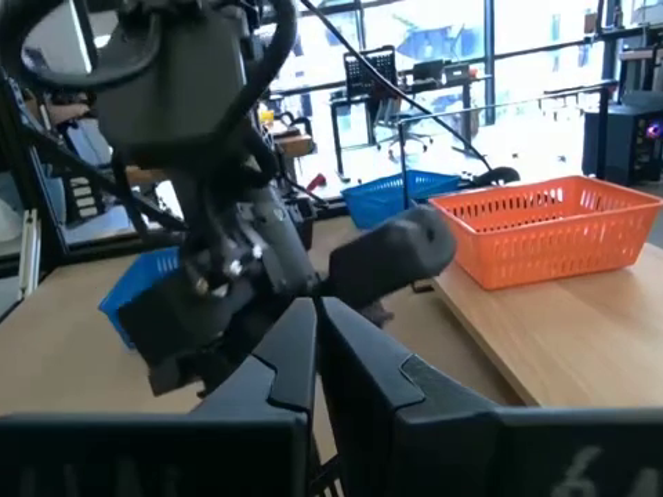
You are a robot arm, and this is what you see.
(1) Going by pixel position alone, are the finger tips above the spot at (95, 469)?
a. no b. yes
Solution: b. yes
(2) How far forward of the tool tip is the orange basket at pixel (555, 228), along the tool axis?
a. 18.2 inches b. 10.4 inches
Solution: b. 10.4 inches
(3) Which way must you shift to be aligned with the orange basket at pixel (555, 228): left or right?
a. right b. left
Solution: a. right
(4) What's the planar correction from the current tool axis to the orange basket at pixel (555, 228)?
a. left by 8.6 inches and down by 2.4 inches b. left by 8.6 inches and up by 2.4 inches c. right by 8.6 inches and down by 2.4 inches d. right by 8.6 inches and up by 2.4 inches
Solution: c. right by 8.6 inches and down by 2.4 inches
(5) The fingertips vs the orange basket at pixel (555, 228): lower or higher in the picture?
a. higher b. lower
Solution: b. lower
